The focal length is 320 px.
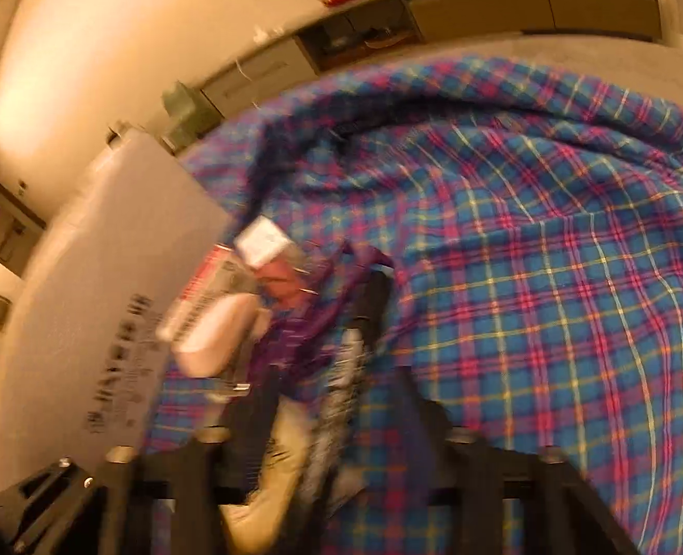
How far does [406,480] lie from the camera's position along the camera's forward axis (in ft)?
0.338

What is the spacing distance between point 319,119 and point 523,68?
142 millimetres

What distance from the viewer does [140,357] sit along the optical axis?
186 mm

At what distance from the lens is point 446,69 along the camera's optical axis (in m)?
0.151

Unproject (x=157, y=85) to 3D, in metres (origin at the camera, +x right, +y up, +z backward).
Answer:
(-1.222, 1.310, -1.599)

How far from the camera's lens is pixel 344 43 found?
1190 mm

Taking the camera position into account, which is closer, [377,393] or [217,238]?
[377,393]

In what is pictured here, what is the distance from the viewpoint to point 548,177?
0.132 meters

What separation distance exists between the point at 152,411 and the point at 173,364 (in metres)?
0.040

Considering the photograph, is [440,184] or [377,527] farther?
[440,184]

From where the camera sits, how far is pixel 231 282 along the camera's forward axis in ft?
0.609

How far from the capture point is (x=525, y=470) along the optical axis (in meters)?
0.062

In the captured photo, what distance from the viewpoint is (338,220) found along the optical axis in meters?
0.201

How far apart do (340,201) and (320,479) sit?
0.167 meters

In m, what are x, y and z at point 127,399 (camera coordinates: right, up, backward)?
(-0.148, -0.083, -0.173)

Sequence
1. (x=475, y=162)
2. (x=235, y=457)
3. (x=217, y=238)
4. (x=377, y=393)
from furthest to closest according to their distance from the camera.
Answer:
(x=217, y=238)
(x=475, y=162)
(x=377, y=393)
(x=235, y=457)

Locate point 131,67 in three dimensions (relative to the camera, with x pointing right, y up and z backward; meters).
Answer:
(-1.384, 1.432, -1.444)

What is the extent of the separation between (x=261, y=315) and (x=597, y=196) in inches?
7.59

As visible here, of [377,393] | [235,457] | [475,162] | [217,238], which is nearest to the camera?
[235,457]

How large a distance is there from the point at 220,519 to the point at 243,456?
20 millimetres

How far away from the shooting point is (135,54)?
136.0 centimetres

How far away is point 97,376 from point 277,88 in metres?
1.516

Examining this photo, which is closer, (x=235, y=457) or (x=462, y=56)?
(x=235, y=457)
